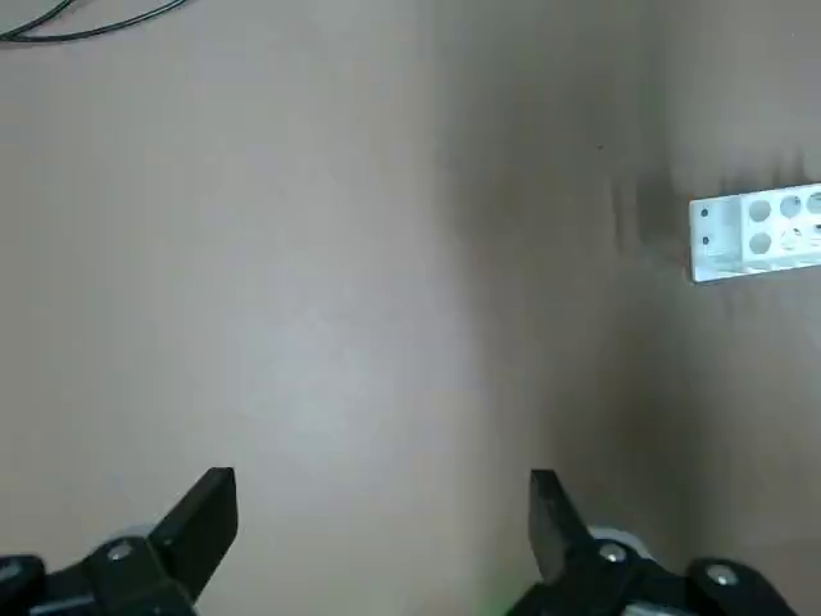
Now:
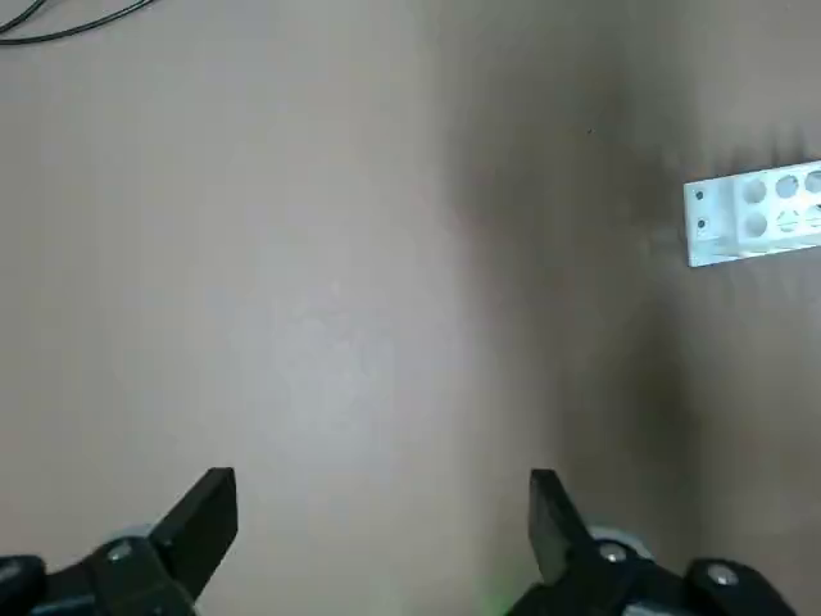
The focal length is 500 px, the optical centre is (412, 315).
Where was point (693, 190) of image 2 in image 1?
[698, 207]
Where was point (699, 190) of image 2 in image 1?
[704, 207]
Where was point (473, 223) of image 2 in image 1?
[484, 233]
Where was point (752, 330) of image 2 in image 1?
[751, 345]
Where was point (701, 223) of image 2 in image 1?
[705, 240]
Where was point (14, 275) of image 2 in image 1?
[25, 269]
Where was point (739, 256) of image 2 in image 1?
[743, 272]
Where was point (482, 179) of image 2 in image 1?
[494, 189]
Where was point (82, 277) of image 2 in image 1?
[93, 274]
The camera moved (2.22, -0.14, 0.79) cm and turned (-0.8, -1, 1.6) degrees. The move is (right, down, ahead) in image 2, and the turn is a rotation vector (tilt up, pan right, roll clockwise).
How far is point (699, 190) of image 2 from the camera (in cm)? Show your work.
Same point in image 1: (704, 207)
Lens distortion: small
With the camera's turn undone = (704, 207) rotated by (0.8, 1, -1.6) degrees = (714, 190)
Parallax in x = 714 - 699 = 15 px
Pixels from centre = 714 - 412 = 302 px
Depth = (focal length * move right - pixels from centre * move ahead) / parallax = (500 * 2.22 - 302 * 0.79) / 15 = (1110 - 238.58) / 15 = 871.42 / 15 = 58.1 cm
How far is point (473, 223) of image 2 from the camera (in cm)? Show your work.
Same point in image 1: (484, 233)
Lens distortion: small
With the camera's turn undone = (484, 233) rotated by (0.8, 1, -1.6) degrees = (491, 223)
Parallax in x = 491 - 473 = 18 px
Pixels from centre = 491 - 412 = 79 px
Depth = (focal length * move right - pixels from centre * move ahead) / parallax = (500 * 2.22 - 79 * 0.79) / 18 = (1110 - 62.41) / 18 = 1047.59 / 18 = 58.2 cm
